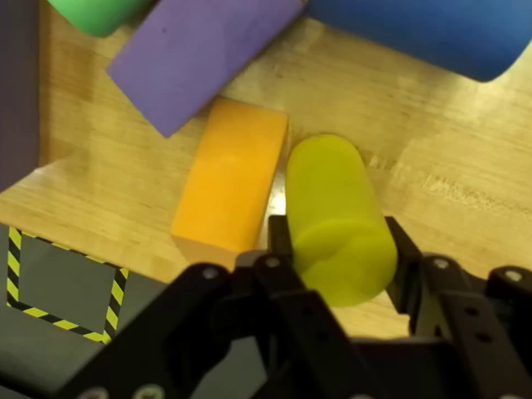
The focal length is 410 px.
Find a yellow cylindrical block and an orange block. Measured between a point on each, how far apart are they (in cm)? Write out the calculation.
Yellow cylindrical block: at (338, 216), depth ≈ 13.5 cm
Orange block: at (232, 172), depth ≈ 17.4 cm
Difference in the image plane ≈ 4.2 cm
Depth difference = 17.4 - 13.5 = 3.9 cm
Distance = √(difference in the image plane² + depth difference²) = √(4.2² + 3.9²) = 5.7 cm
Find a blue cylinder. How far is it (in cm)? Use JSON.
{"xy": [437, 30], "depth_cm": 13.8}
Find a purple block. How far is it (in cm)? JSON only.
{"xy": [207, 59], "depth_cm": 16.1}
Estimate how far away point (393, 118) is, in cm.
19.1
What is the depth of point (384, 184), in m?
0.20
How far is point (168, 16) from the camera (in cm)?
15.7
